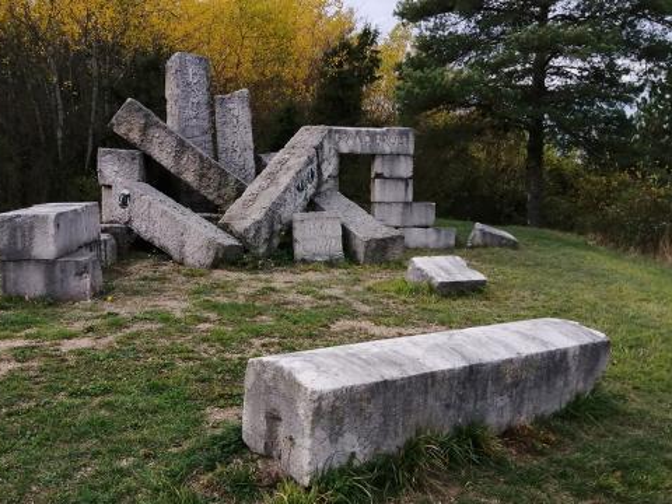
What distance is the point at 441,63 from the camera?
18166mm

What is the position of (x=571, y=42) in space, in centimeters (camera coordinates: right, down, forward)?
(527, -469, 1572)

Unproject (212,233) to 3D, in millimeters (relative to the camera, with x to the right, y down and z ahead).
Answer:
(-1575, -240, 8620)

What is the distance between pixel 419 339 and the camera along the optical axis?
4003 mm

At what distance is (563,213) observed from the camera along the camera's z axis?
72.3ft

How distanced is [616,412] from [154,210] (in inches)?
247

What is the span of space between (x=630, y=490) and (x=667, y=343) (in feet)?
9.78

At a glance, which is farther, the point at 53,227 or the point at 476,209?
the point at 476,209

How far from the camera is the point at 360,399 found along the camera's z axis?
3.26 meters

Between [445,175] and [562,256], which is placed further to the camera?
[445,175]

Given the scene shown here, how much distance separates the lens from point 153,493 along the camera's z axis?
3.13m

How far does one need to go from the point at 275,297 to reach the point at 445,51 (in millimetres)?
12826

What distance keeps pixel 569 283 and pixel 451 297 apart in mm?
2292

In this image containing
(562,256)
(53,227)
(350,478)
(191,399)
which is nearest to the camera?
(350,478)

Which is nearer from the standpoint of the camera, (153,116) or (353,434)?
(353,434)

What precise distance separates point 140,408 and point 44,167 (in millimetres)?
12425

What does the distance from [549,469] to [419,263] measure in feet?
14.3

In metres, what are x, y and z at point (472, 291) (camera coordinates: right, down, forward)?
(1.52, 0.45, 7.77)

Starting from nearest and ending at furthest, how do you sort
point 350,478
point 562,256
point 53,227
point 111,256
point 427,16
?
1. point 350,478
2. point 53,227
3. point 111,256
4. point 562,256
5. point 427,16

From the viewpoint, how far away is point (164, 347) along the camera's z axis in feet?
17.0

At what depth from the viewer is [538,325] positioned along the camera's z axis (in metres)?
4.57

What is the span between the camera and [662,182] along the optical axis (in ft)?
59.1

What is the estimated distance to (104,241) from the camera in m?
8.54
